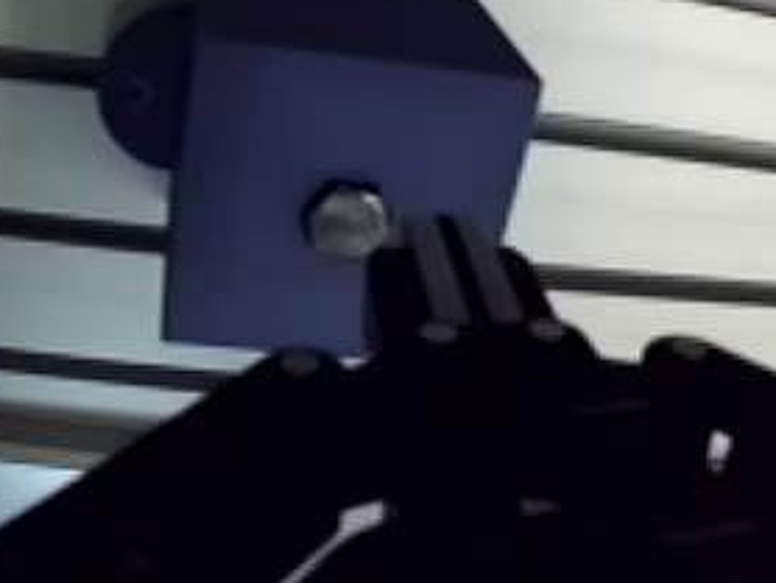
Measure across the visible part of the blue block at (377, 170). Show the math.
Physical size ≈ 7.4 cm
Endpoints: (183, 146), (515, 188)
Apparent size = sqrt((515 - 183)^2 + (188 - 146)^2) = 335 px
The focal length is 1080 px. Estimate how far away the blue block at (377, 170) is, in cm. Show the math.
Distance = focal length * physical size / apparent size = 1080 * 7.4 / 335 = 23.9 cm
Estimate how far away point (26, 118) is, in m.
0.30
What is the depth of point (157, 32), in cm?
28.1
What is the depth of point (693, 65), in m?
0.30
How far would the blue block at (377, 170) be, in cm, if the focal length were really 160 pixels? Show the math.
Distance = focal length * physical size / apparent size = 160 * 7.4 / 335 = 3.5 cm
